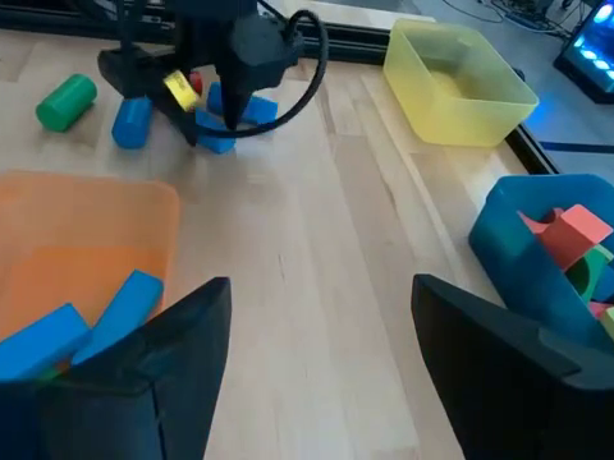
Input: Which is the closer of the two, the surface at (x=54, y=156) or the surface at (x=69, y=231)?
a) the surface at (x=54, y=156)
b) the surface at (x=69, y=231)
Output: b) the surface at (x=69, y=231)
Input: Which is the closer of the two, the surface at (x=276, y=235) or the surface at (x=553, y=83)?
a) the surface at (x=276, y=235)
b) the surface at (x=553, y=83)
Output: a) the surface at (x=276, y=235)
Input: Which is the closer of the two, the surface at (x=472, y=386) or the surface at (x=17, y=293)?
a) the surface at (x=17, y=293)
b) the surface at (x=472, y=386)
Output: b) the surface at (x=472, y=386)
Input: How far is the surface at (x=439, y=433) from where the picture was taken?
a) 48.8 centimeters
b) 28.5 centimeters
Output: b) 28.5 centimeters
